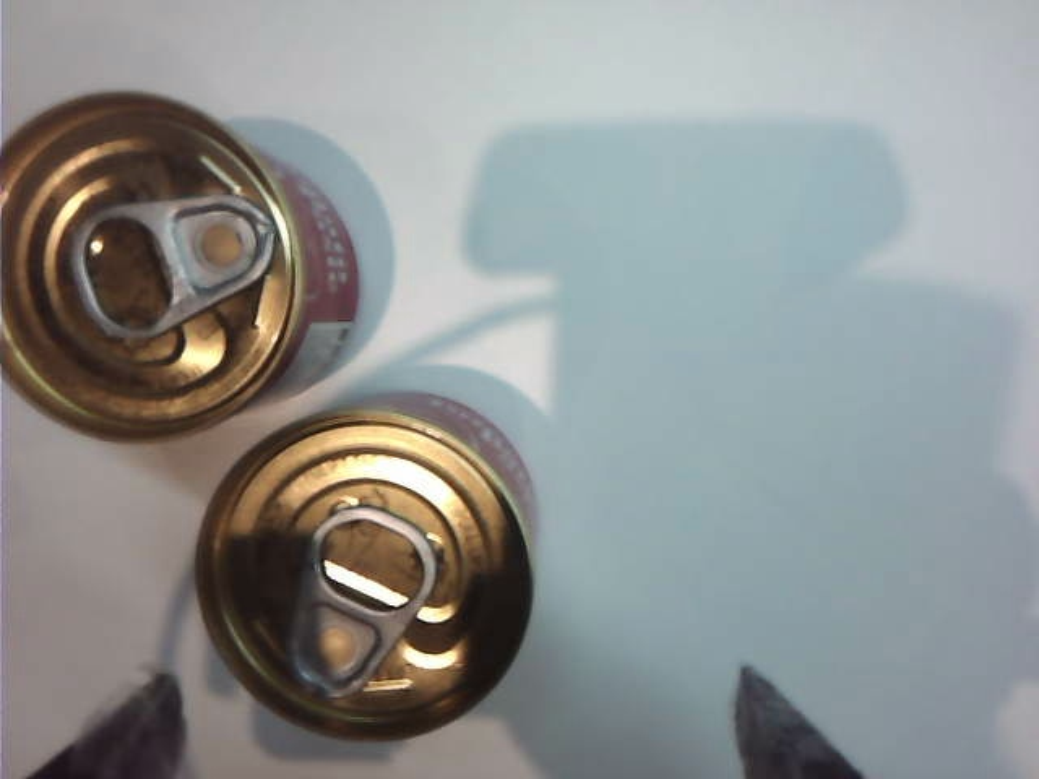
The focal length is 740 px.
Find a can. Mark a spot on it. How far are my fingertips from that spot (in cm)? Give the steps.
Where the fingertips would meet: pixel (459, 674), depth ≈ 9.6 cm
Can: pixel (179, 266), depth ≈ 11.6 cm
Forward = object depth − fingertip depth = 11.6 − 9.6 = 2.0 cm
Right of the fingertips ≈ -4.6 cm
Down from the fingertips ≈ -5.6 cm
Total distance = √(forward² + right² + down²) = √(2.0² + (-4.6)² + (-5.6)²) = 7.5 cm
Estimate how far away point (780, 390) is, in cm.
15.0
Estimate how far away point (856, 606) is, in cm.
15.4
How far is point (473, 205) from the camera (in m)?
0.15
